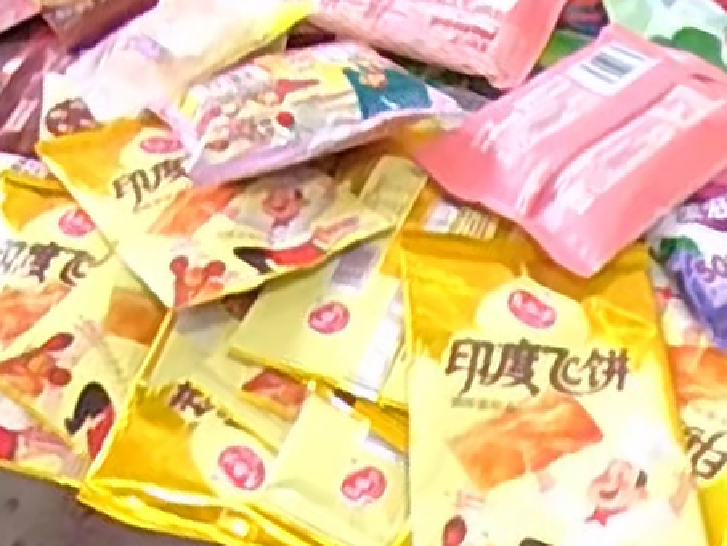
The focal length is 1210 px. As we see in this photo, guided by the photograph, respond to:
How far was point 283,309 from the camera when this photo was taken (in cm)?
49.0

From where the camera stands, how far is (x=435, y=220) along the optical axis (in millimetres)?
515

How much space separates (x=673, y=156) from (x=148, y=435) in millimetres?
242

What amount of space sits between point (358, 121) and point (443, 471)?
0.511ft

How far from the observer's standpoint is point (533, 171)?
51.7 centimetres

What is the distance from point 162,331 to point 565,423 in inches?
6.51

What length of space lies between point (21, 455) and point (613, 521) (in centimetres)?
22.8

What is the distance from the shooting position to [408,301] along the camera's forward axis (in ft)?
1.578

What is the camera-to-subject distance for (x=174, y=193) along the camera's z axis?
20.97 inches

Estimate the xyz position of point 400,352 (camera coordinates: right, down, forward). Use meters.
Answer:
(0.014, 0.031, 0.476)

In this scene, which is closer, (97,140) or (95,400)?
(95,400)

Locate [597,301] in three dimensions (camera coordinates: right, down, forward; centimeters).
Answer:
(9.3, 1.1, 48.9)

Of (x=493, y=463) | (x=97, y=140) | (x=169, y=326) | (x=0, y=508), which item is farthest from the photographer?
(x=0, y=508)

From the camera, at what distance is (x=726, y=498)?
0.448 m

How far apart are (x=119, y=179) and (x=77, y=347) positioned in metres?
0.087

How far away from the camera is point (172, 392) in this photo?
487 millimetres

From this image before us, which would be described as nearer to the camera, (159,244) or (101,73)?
(159,244)

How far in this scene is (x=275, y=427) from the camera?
0.481 meters

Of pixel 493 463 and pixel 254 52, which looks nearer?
pixel 493 463

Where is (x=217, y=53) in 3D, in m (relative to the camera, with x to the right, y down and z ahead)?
(-0.070, -0.104, 0.570)

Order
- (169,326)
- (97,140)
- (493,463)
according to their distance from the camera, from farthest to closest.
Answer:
(97,140) > (169,326) > (493,463)

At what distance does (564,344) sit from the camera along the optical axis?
477 millimetres

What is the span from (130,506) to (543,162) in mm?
221
